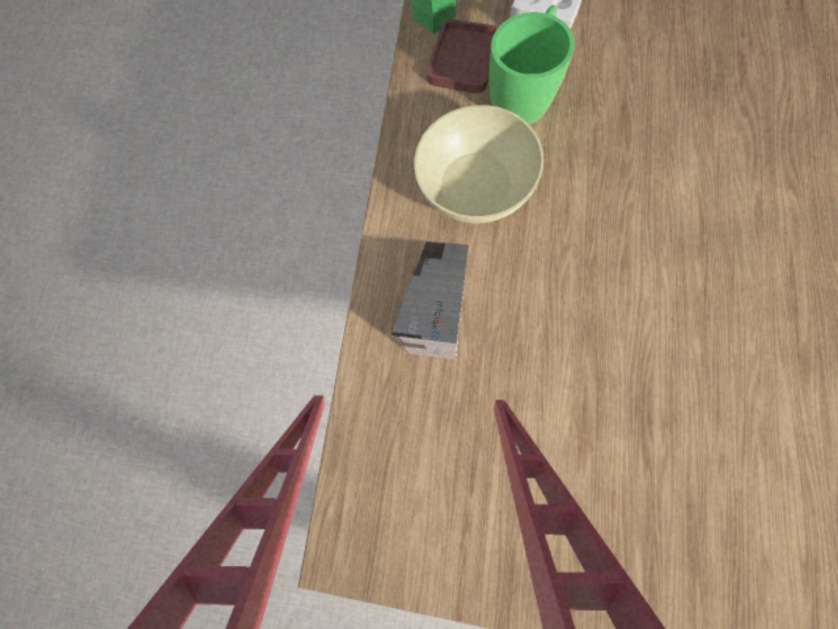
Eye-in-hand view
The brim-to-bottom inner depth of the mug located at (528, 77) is 6 cm.
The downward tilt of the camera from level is 76 degrees.
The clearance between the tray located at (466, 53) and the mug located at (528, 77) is 1 cm.
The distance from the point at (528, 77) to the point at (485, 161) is 9 cm.
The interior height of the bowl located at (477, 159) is 4 cm.
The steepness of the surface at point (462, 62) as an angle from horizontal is 0 degrees.
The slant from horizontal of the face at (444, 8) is 90 degrees.
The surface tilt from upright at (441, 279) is 47 degrees.
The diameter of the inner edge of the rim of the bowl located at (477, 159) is 12 cm.
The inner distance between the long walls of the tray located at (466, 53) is 7 cm.
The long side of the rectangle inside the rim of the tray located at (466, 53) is 8 cm.
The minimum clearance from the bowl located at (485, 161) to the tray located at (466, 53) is 6 cm.
